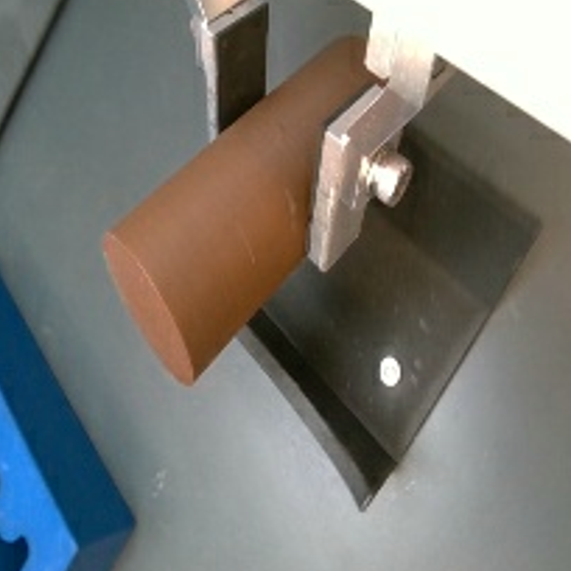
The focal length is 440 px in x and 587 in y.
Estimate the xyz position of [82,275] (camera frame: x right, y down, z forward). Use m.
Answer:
(-0.151, -0.005, 0.315)

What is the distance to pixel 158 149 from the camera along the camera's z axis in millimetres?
304

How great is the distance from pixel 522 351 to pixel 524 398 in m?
0.016

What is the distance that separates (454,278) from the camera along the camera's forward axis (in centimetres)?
22.0

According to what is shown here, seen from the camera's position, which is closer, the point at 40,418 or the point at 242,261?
the point at 242,261

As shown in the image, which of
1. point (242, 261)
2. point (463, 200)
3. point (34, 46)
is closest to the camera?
point (242, 261)

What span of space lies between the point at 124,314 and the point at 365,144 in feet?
0.746

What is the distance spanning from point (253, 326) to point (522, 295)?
0.128 meters

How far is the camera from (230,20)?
13.8 cm

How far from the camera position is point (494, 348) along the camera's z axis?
0.217 metres

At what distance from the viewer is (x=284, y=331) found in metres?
0.247

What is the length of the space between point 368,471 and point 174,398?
0.145 meters

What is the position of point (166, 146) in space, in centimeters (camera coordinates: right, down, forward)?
(-8.4, -7.3, 30.2)

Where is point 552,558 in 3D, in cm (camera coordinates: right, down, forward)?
(11.6, 8.9, 20.0)

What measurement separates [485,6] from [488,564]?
0.200m

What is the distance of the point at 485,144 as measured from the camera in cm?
23.0

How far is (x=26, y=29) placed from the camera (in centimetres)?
34.9

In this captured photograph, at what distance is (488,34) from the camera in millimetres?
68

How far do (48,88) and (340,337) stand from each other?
29.7 cm

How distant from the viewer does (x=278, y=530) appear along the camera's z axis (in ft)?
0.795

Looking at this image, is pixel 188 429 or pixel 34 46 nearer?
pixel 188 429

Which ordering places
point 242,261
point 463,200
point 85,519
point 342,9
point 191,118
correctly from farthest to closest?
point 191,118, point 342,9, point 85,519, point 463,200, point 242,261

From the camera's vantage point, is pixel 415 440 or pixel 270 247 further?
pixel 415 440
